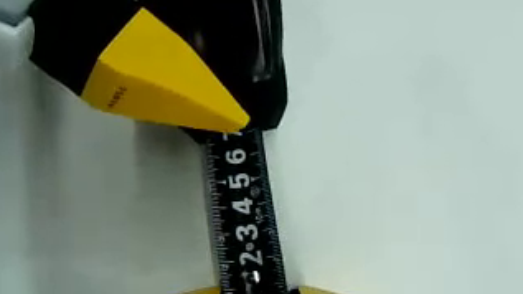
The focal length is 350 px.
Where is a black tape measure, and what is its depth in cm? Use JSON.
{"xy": [246, 245], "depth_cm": 11.7}
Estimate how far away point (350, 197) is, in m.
0.14
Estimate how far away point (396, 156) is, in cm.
14.2
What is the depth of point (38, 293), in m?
0.12
